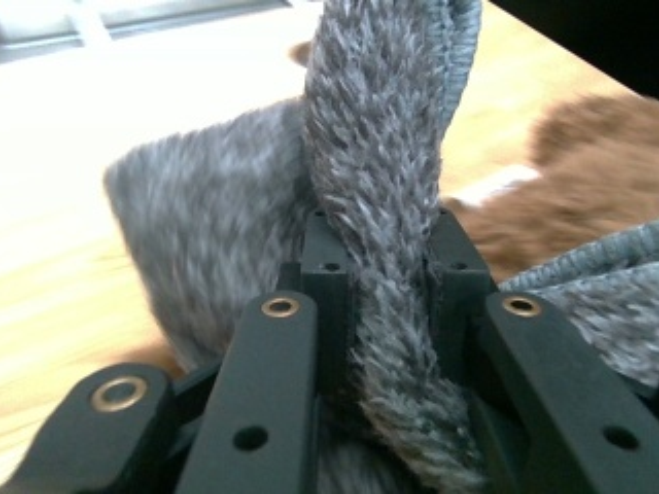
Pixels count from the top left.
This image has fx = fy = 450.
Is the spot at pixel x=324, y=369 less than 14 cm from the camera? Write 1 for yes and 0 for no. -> 1
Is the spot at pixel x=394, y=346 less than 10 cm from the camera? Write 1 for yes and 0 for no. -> 1
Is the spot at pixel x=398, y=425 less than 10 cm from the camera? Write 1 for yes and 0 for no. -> 1
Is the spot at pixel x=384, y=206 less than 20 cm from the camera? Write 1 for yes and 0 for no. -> 1
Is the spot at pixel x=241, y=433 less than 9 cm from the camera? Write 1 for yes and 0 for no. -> 1
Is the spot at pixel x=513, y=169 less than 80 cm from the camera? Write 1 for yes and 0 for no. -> 1
